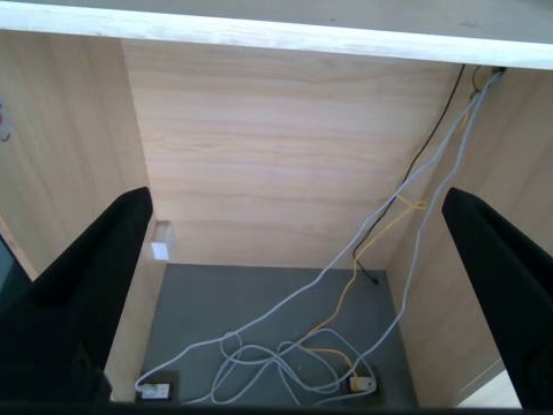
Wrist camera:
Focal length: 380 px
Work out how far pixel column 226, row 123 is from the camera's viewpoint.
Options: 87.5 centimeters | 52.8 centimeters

87.5 centimeters

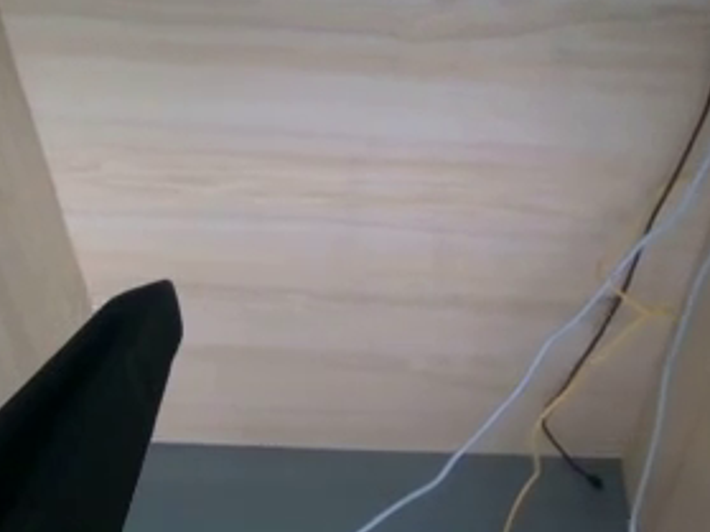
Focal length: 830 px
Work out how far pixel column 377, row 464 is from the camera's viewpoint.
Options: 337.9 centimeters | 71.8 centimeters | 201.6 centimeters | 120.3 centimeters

120.3 centimeters

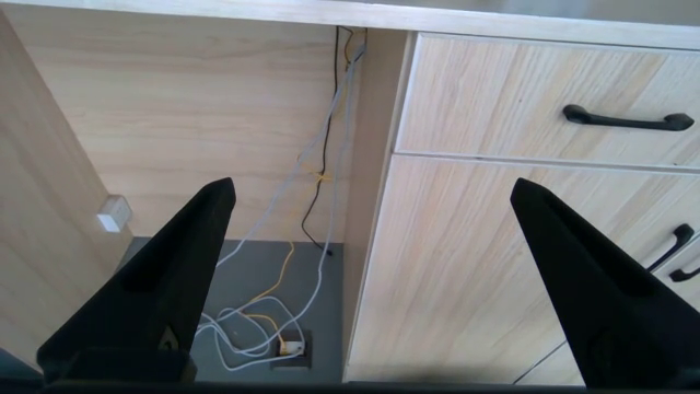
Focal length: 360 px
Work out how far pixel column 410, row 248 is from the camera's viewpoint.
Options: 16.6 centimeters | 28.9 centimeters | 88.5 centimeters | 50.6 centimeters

50.6 centimeters

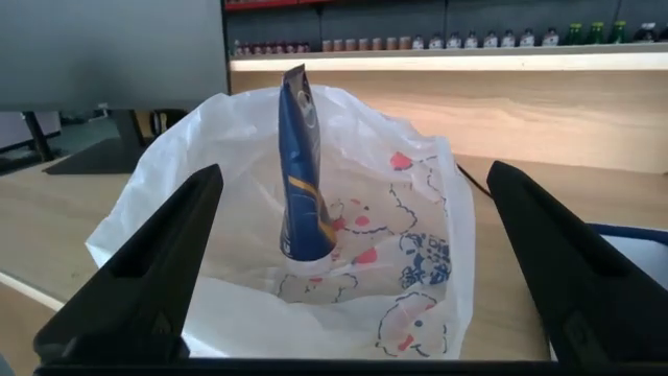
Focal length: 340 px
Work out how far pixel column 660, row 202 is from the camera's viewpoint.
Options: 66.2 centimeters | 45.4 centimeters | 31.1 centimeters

45.4 centimeters

